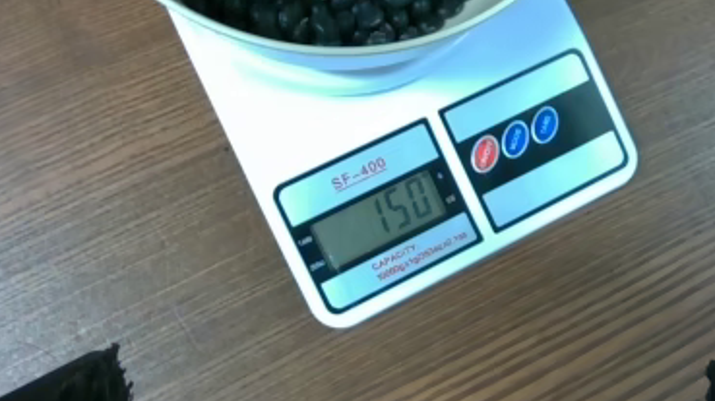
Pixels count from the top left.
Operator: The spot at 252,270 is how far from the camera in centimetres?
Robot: 27 centimeters
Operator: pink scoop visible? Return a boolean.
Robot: false
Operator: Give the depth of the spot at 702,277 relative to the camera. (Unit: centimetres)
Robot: 27 centimeters
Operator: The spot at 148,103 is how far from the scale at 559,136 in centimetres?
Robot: 17 centimeters
